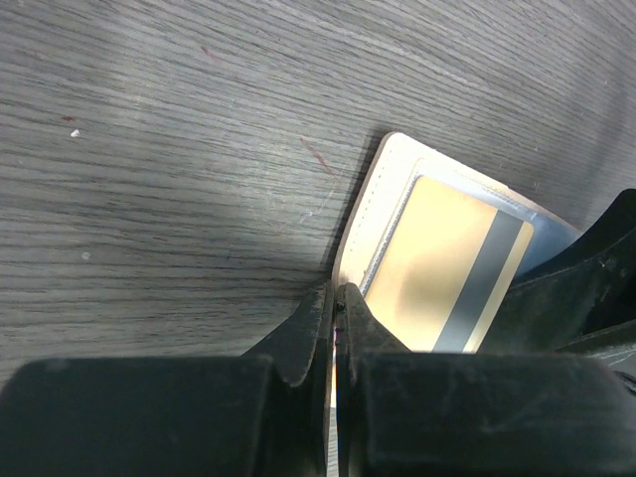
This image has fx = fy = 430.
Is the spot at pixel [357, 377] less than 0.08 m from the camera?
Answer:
yep
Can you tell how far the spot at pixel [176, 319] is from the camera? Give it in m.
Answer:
0.127
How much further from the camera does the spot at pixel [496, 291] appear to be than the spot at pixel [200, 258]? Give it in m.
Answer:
0.050
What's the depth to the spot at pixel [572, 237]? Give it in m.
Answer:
0.203
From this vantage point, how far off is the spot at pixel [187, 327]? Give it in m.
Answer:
0.130
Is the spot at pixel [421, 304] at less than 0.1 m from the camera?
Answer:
nope
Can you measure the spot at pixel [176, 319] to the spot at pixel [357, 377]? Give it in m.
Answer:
0.100
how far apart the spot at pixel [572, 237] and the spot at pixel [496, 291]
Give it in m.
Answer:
0.062
